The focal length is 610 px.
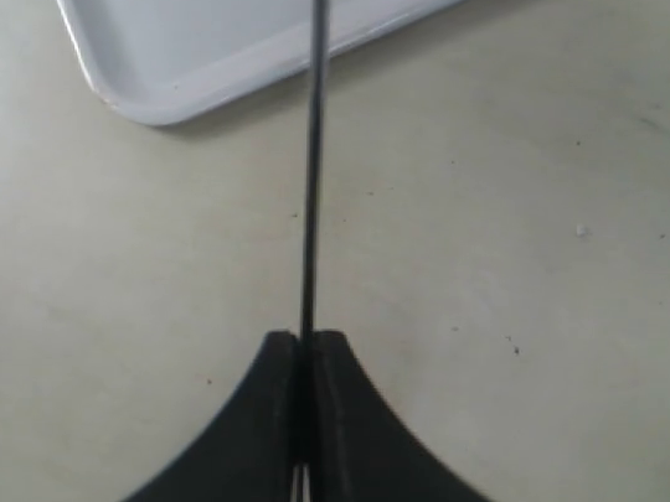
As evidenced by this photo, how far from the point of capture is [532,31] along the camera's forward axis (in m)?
0.230

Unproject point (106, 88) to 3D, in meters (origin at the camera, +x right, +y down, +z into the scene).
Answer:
(-0.089, -0.063, 0.233)

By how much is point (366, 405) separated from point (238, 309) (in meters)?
0.148

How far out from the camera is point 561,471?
0.728 ft

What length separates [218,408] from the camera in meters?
0.231

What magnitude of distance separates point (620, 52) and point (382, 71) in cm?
8.7

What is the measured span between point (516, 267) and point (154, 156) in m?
0.144

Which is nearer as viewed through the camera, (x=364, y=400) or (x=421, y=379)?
(x=364, y=400)

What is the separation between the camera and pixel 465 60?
23.1 centimetres

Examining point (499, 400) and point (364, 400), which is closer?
point (364, 400)

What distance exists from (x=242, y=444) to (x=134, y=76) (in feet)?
0.644

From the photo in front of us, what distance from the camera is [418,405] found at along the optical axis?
0.226 meters

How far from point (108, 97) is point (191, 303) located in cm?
8.6

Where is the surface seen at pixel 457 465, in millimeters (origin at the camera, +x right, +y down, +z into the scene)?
(43, 75, 224)

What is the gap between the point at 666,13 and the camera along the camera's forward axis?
8.94 inches

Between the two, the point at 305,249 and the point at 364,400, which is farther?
the point at 305,249

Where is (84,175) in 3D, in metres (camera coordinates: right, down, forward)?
(-0.099, -0.030, 0.239)

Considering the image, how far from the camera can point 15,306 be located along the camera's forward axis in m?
0.238

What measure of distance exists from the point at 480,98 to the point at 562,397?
11.1cm

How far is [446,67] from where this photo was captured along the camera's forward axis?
0.232 metres

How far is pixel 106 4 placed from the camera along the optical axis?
240mm
